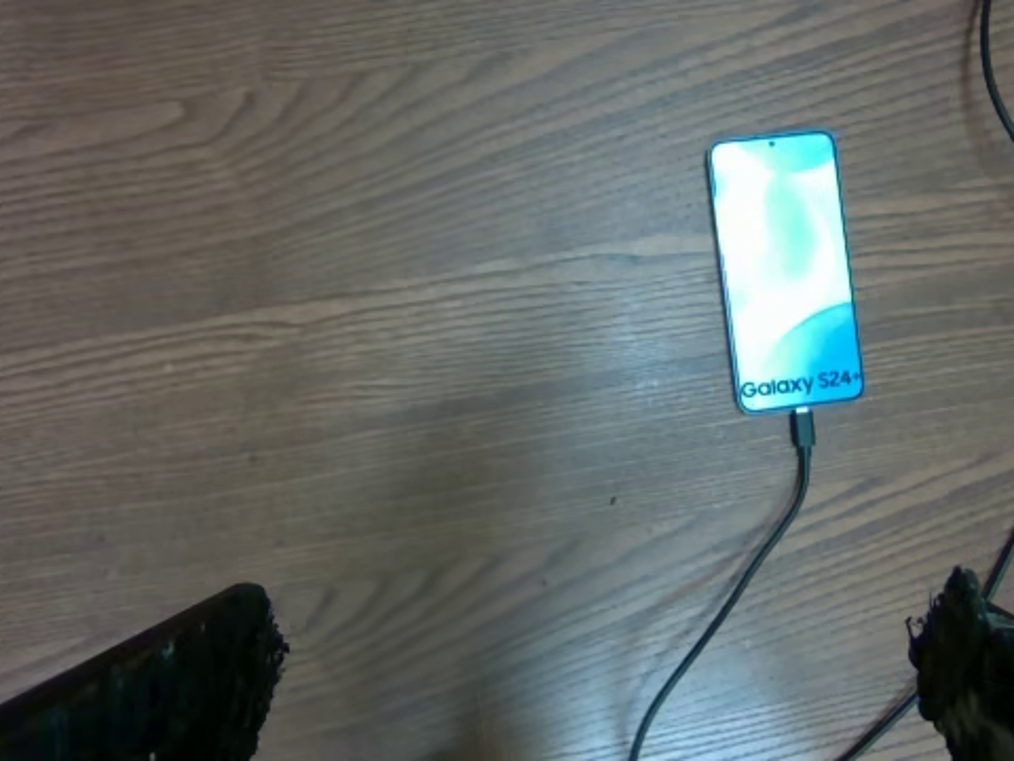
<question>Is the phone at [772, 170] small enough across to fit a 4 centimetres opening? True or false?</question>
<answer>false</answer>
